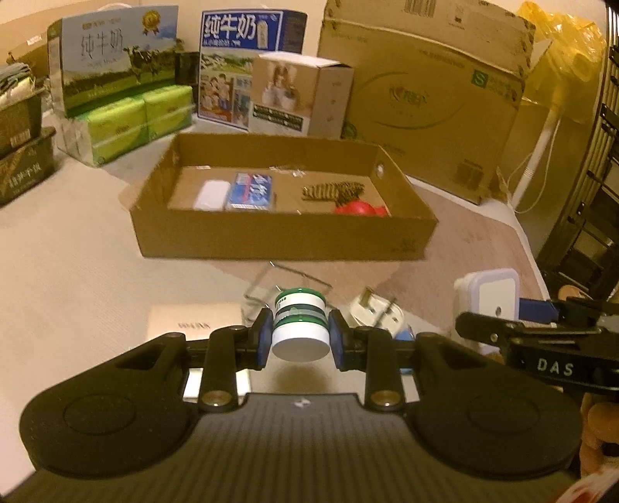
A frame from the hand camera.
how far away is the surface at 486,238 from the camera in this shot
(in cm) 41.6 cm.
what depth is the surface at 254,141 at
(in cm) 42.7 cm.
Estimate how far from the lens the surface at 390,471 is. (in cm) 3.8 cm.
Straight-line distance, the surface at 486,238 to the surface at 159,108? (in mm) 657 mm.
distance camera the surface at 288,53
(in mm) 448 mm.
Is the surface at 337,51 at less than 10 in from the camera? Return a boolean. False
